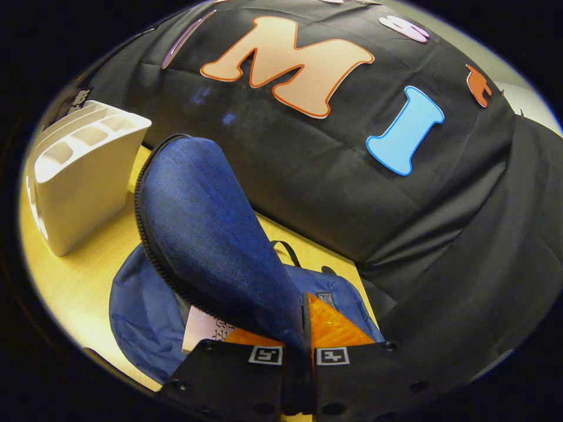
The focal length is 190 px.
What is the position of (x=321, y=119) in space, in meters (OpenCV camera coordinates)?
(0.093, -0.263, 0.415)

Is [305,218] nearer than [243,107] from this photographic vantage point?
No

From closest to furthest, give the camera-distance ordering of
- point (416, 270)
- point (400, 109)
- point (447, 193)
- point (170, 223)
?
1. point (170, 223)
2. point (400, 109)
3. point (447, 193)
4. point (416, 270)

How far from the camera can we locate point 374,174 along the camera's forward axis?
1.547ft

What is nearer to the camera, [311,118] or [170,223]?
[170,223]

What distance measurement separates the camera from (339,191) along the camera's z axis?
0.506 meters

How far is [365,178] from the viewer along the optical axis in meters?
0.481

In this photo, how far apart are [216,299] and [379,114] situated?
0.542 meters

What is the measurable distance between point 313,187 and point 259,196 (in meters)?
0.154

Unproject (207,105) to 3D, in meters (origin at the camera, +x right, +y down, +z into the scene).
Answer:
(-0.214, -0.327, 0.414)

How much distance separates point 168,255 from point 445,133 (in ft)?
2.376

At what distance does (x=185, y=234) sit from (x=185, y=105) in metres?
0.552

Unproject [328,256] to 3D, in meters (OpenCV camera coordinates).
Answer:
(0.148, 0.166, 0.575)

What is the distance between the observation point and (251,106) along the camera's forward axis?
1.350ft

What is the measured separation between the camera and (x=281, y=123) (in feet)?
1.411

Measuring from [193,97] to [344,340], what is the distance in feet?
2.046

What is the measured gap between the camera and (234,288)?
0.079 meters

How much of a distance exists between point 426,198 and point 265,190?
529 mm

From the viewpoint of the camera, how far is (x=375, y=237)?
578 mm

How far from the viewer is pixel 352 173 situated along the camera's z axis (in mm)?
477

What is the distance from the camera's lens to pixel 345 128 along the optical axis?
16.53 inches

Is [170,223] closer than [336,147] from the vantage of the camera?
Yes

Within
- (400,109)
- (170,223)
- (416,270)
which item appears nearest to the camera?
(170,223)
